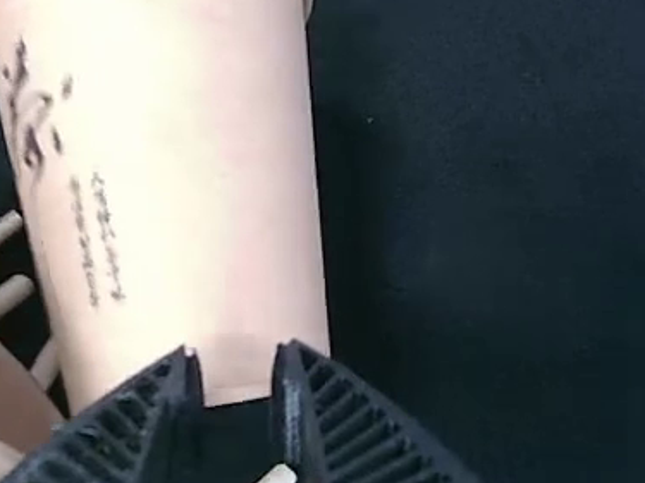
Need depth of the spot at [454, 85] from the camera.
about 9 in
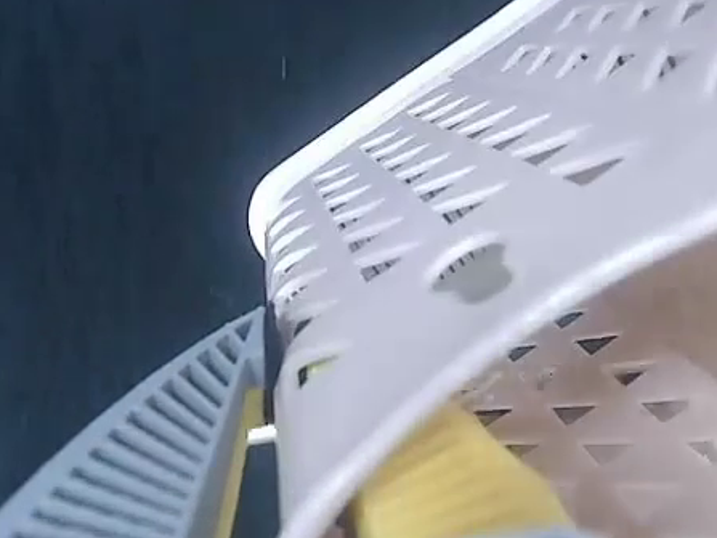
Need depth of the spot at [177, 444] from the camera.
about 4 in
